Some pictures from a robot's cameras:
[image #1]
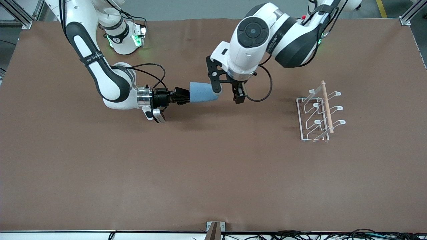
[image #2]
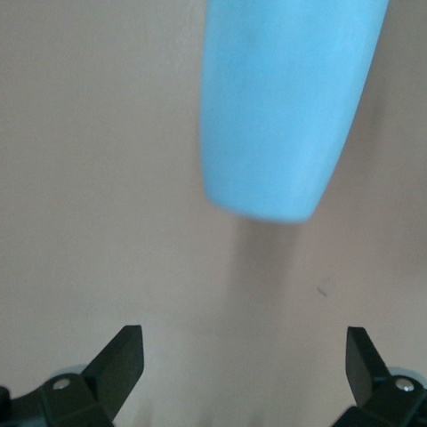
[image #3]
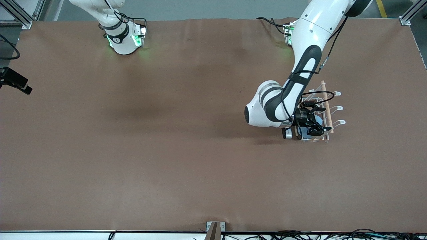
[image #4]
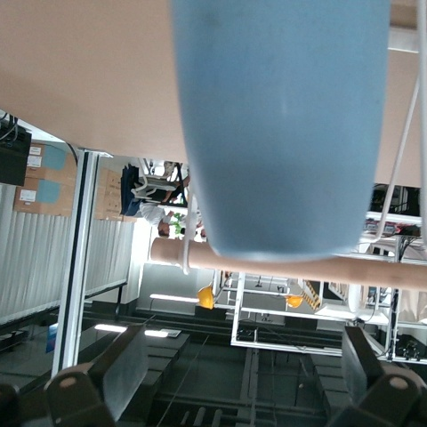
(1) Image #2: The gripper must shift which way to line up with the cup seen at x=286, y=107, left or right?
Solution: Right.
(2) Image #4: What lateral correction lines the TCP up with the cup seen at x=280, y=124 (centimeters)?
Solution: Right 1.5cm.
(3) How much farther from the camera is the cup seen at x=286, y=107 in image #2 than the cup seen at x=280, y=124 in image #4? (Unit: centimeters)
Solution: 6.8cm.
